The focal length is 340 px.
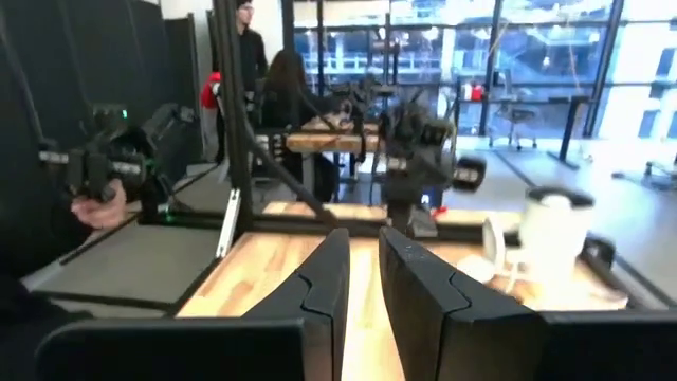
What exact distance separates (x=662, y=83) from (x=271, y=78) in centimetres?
466.5

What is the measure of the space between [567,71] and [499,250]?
4.60 metres

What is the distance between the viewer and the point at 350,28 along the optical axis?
4084mm

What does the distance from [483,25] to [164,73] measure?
3672 mm

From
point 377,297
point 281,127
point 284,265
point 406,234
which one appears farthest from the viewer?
point 281,127

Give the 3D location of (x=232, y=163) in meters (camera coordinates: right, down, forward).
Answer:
(-0.232, -0.053, 0.762)

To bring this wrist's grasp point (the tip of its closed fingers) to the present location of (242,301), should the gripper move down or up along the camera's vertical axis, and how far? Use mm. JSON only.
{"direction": "down", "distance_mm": 175}

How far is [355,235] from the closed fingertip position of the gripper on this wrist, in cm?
68.0

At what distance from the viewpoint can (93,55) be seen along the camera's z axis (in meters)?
2.54

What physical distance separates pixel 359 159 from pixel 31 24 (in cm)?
221.3

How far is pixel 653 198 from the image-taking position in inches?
115.92

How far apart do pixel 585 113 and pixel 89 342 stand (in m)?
5.33

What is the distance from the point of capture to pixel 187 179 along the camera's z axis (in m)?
3.58

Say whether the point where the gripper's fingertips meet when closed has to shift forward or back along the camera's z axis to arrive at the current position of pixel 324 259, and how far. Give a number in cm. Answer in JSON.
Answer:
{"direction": "back", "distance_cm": 2.8}

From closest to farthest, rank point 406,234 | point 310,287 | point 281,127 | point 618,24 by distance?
point 310,287
point 406,234
point 281,127
point 618,24

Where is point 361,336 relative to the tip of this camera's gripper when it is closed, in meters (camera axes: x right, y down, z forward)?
(0.026, 0.202, 0.398)

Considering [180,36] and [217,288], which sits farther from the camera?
[180,36]

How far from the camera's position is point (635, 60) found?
398.2 centimetres

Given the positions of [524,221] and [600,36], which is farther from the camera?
[600,36]

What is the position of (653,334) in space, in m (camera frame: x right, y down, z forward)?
(0.033, 0.016, 0.036)

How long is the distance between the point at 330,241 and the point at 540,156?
468.4 centimetres

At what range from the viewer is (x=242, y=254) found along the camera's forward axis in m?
0.72

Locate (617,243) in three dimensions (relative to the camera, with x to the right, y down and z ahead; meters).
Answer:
(1.881, 0.380, 2.272)

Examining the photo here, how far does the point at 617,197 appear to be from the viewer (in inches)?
117.53

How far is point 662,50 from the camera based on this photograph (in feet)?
12.76

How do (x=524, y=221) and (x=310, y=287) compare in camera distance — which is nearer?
(x=310, y=287)

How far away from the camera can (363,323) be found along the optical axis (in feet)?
1.75
